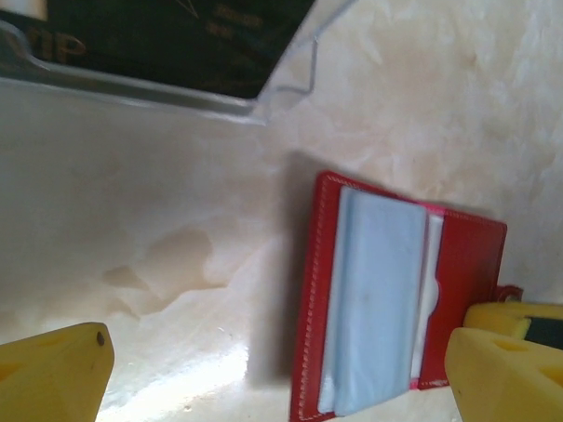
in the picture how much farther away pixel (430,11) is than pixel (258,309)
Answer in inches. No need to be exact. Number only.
2
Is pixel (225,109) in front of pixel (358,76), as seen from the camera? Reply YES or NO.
YES
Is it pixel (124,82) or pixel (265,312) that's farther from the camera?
pixel (265,312)
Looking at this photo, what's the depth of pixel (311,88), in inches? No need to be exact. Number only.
7
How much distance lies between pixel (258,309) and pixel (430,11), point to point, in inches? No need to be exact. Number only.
7
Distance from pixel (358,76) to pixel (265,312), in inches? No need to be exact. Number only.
5
